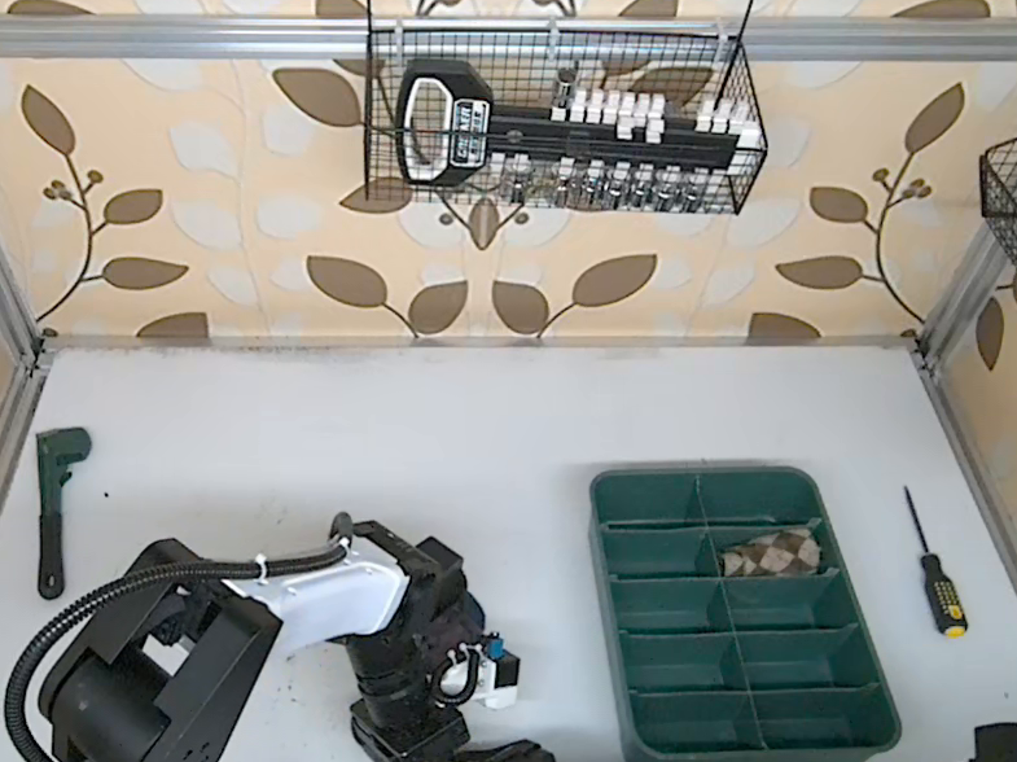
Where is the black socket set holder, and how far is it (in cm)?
(586, 149), 84.4 cm
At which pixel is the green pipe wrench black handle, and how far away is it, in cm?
(58, 449), 110.5 cm
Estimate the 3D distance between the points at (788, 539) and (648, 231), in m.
0.402
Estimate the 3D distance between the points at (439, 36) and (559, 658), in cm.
62.5
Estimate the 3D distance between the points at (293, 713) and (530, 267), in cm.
59.6
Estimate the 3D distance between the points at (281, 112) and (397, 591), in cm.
57.3
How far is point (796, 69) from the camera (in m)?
0.976
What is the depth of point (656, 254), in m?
1.159
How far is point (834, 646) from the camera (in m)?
0.902
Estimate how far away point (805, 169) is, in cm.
105.8
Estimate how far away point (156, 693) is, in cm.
52.6
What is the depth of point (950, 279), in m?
1.178
